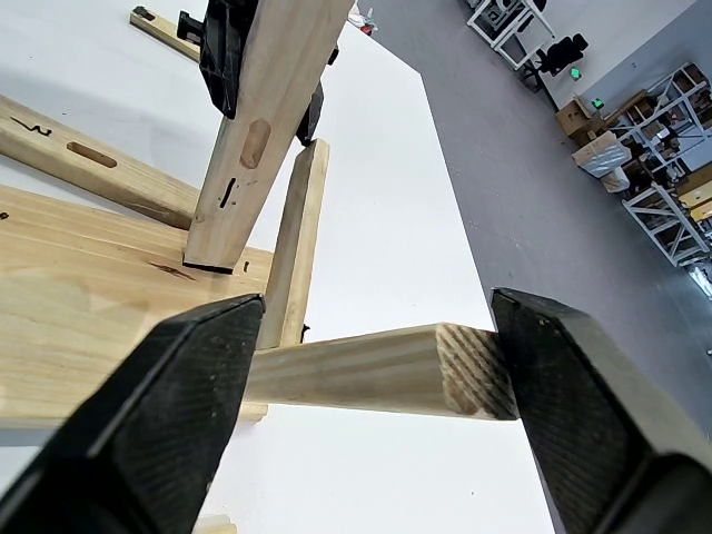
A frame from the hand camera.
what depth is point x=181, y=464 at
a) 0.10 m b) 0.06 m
b
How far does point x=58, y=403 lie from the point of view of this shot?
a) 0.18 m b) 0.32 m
a
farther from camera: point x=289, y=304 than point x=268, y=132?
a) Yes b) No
b
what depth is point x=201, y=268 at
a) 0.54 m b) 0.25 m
b
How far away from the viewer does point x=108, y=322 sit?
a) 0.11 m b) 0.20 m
b
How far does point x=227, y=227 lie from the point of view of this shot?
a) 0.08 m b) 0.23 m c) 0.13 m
b
